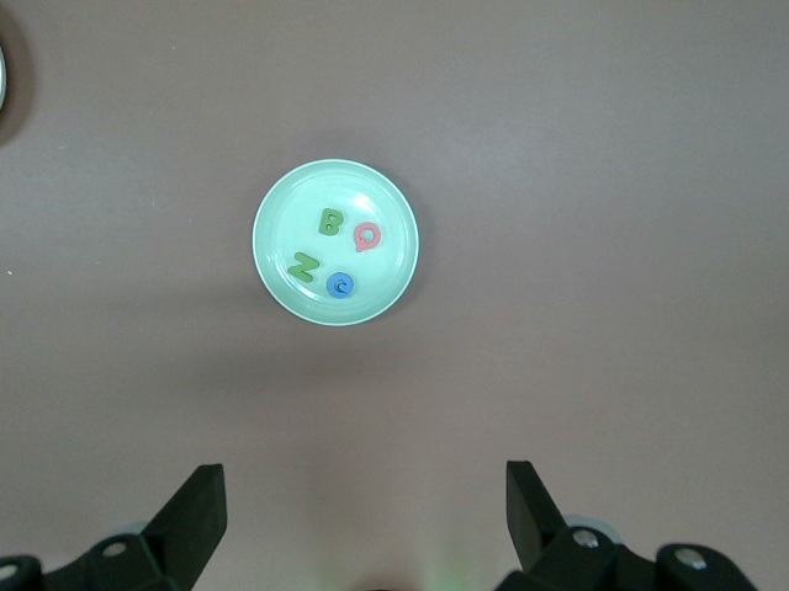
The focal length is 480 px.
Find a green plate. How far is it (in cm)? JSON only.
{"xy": [335, 237], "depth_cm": 58.9}
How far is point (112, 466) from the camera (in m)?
0.65
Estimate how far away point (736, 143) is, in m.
0.56
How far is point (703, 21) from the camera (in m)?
0.54
